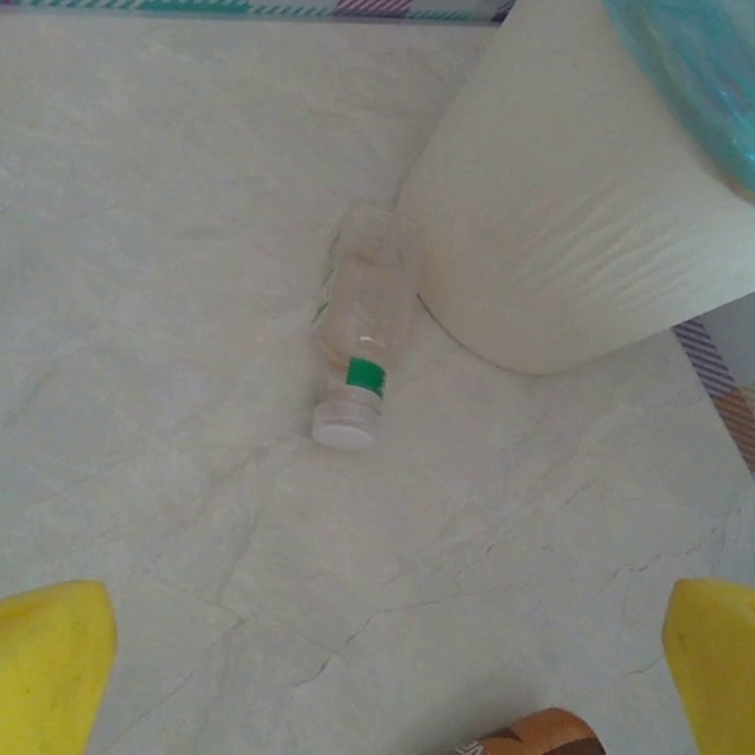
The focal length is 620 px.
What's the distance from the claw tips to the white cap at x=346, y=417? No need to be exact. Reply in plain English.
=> It measures 27 centimeters.
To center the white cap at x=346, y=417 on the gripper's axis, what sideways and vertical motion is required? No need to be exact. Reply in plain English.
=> The gripper should go 2 centimeters to the left and 11 centimeters down.
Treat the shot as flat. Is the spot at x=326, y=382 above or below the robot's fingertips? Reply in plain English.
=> In the shot, the spot at x=326, y=382 is above the robot's fingertips.
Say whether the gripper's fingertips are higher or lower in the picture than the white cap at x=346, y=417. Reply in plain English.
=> The gripper's fingertips are lower in the picture.
